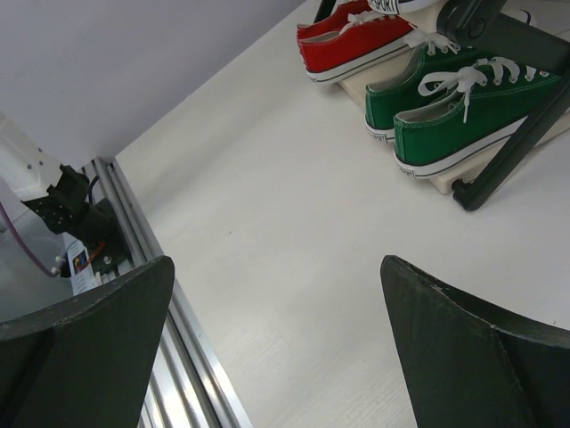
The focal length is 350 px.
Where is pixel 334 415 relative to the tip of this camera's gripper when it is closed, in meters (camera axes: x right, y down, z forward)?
(0.051, 0.170, 0.182)

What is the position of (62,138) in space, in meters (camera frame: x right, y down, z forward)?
(-0.520, -0.183, 0.809)

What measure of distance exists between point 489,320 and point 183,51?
923mm

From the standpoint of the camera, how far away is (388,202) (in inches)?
17.31

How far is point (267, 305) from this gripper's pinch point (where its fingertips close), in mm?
294

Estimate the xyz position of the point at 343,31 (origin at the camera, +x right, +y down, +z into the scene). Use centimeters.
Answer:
(9.3, -29.3, 54.8)

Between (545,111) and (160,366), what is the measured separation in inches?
19.79

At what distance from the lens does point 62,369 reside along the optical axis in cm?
7.4

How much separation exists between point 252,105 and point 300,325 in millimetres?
472

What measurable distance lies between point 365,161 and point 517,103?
190 mm

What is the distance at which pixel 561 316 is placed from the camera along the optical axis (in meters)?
0.301

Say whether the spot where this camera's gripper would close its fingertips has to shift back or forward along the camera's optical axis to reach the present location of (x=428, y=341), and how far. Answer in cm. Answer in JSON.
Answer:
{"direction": "back", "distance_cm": 4.6}

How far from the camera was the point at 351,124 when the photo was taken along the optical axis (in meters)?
0.550

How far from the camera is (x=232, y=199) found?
56.7 cm

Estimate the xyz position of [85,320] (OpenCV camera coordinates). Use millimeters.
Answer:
(-48, 25, 83)

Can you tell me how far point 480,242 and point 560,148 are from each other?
149mm

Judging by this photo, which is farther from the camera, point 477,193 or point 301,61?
point 301,61

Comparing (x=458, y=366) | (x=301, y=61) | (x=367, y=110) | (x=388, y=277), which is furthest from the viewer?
(x=301, y=61)

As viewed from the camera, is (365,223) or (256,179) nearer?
(365,223)

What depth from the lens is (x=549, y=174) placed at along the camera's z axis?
0.376m

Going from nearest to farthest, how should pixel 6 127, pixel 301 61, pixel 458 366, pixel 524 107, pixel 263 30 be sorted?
pixel 458 366, pixel 524 107, pixel 6 127, pixel 301 61, pixel 263 30

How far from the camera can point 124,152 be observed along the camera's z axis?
82.0 centimetres

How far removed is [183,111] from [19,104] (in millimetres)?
336

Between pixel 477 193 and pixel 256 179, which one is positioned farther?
pixel 256 179

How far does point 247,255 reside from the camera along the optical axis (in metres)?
0.487

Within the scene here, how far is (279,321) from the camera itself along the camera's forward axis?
410mm

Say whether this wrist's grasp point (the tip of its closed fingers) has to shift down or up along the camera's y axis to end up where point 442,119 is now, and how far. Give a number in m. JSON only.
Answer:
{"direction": "up", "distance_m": 0.122}
